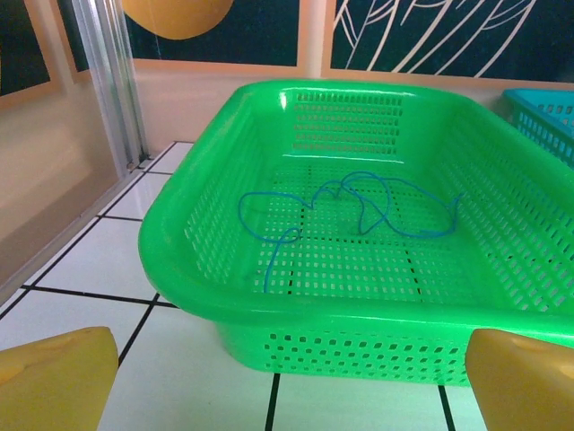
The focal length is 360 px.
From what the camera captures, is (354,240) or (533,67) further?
(533,67)

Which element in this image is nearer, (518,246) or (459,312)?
(459,312)

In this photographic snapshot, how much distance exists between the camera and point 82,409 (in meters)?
0.080

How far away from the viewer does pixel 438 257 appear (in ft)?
1.005

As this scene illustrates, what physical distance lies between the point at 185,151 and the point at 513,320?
444mm

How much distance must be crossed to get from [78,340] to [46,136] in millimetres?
379

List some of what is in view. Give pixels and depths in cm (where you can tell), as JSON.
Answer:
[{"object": "thin blue cable", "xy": [362, 199]}, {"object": "green basket", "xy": [296, 301], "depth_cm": 14.0}]

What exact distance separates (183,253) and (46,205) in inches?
11.42

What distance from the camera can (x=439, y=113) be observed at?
0.410 metres

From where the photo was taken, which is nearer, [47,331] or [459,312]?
[459,312]

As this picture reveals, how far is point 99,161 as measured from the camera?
465 millimetres

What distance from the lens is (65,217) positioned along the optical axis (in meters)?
0.406

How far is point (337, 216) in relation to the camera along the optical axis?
0.356 meters

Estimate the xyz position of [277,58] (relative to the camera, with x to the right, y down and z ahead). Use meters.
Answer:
(-0.010, -0.199, 0.443)

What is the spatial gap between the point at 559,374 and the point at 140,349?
0.225 metres

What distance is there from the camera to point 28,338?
0.233 metres

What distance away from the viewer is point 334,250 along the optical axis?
1.026 ft

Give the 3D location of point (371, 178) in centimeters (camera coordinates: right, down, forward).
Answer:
(10.3, -4.7, 42.2)
